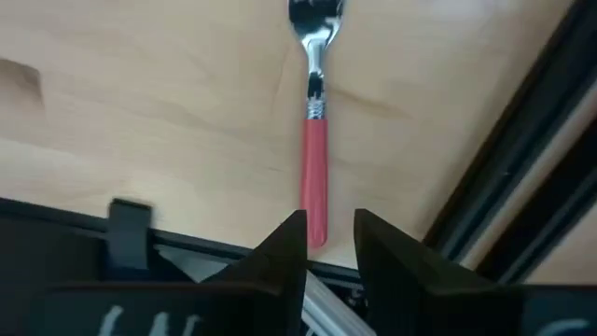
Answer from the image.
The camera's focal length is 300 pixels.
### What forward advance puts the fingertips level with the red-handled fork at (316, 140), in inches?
3.2

